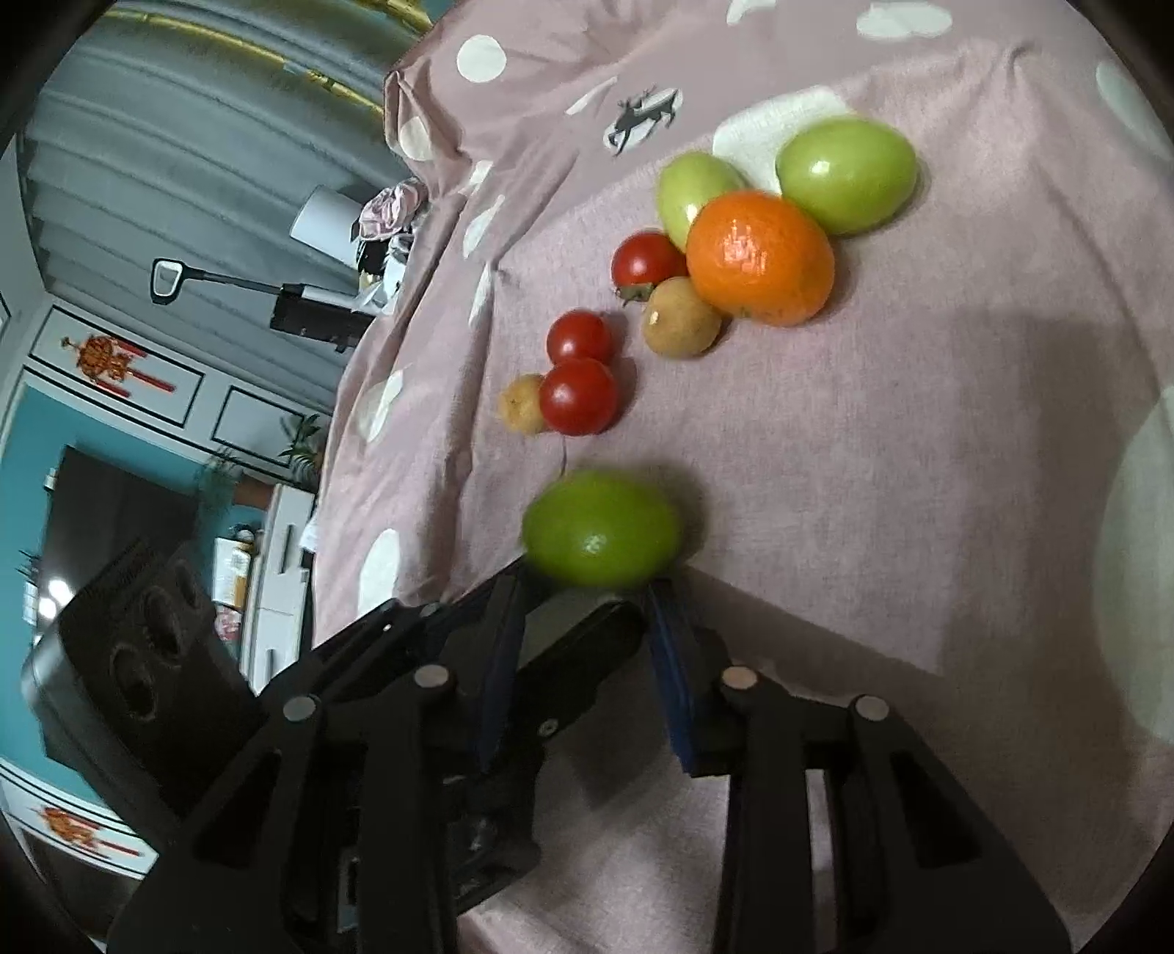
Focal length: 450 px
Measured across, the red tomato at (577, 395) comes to 28 millimeters.
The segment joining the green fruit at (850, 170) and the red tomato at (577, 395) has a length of 115 millimeters.
